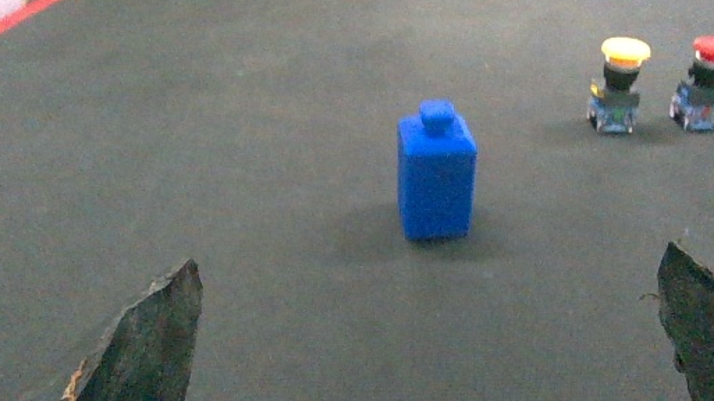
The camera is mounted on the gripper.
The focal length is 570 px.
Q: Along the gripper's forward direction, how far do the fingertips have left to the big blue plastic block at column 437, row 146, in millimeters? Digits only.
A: 234
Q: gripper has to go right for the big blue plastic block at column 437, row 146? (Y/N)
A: Y
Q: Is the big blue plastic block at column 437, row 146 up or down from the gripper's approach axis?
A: down
